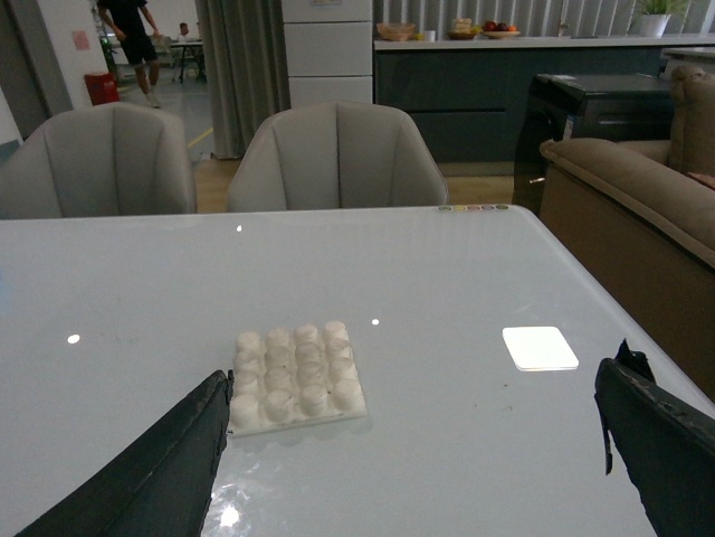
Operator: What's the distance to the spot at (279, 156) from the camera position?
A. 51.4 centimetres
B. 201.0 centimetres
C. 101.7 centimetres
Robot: C
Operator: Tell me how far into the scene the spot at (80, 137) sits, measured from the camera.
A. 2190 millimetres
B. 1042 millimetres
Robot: B
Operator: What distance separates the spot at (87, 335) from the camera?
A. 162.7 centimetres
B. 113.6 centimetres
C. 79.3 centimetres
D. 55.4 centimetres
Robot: D
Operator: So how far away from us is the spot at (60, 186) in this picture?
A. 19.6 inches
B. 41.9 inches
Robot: B
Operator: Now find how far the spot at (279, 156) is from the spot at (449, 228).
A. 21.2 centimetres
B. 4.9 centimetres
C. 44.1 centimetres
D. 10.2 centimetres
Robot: C
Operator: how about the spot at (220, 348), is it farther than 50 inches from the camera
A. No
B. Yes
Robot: A
